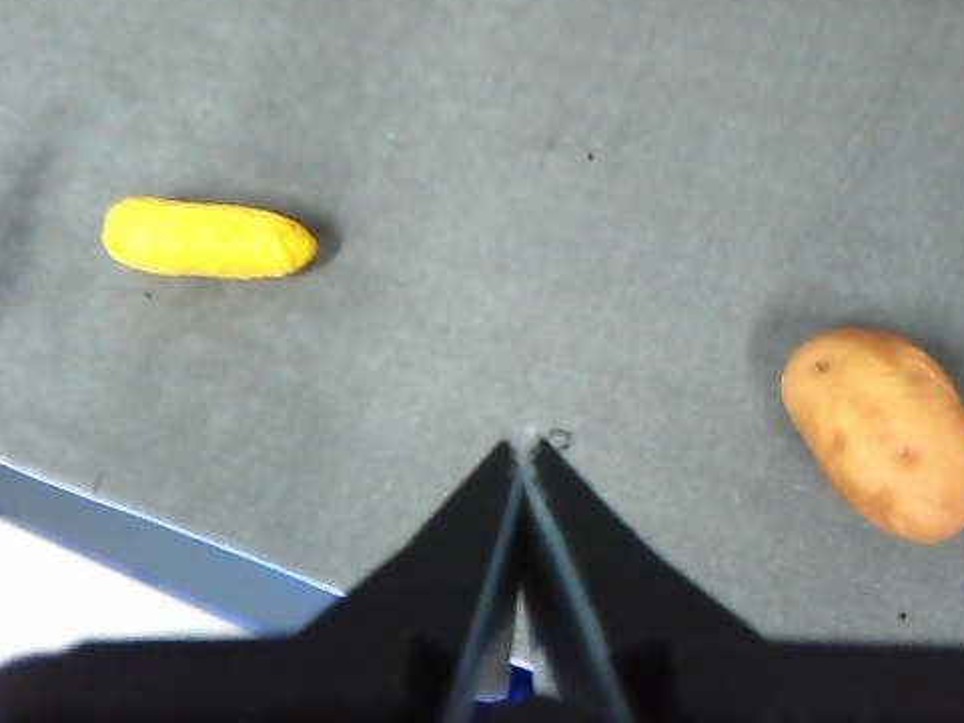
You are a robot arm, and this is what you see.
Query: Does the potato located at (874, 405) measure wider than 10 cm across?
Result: no
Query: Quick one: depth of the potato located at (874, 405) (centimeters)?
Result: 35.0 cm
